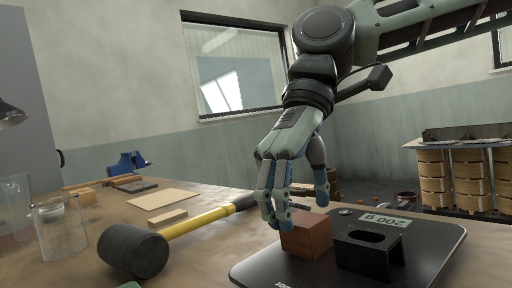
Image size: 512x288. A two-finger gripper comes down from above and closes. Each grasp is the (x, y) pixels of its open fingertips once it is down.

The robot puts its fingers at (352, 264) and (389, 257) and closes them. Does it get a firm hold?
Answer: No

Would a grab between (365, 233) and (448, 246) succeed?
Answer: No

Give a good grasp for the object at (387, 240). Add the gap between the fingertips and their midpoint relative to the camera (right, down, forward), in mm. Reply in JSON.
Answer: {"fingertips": [[329, 269], [411, 252]], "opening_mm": 78, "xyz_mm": [106, 107, 251]}

